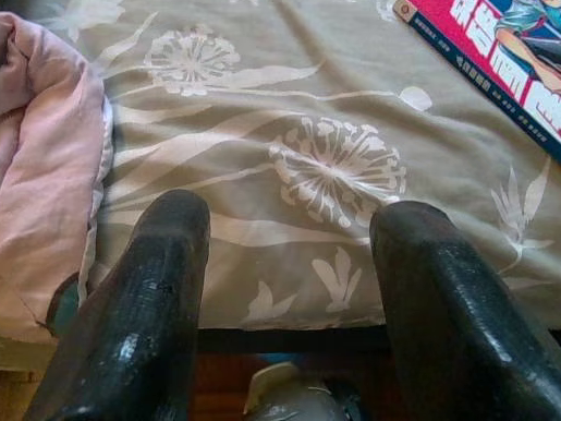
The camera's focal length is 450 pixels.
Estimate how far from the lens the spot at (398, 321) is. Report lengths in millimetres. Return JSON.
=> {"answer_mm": 91}
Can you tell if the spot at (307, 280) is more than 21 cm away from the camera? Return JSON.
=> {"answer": true}
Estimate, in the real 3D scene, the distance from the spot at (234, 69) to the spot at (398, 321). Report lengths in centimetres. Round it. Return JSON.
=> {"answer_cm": 22}
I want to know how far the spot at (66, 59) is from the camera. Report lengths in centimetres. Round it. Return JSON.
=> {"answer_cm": 23}
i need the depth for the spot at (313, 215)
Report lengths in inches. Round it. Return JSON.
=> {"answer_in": 10}
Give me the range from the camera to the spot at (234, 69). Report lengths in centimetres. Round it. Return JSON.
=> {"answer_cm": 27}
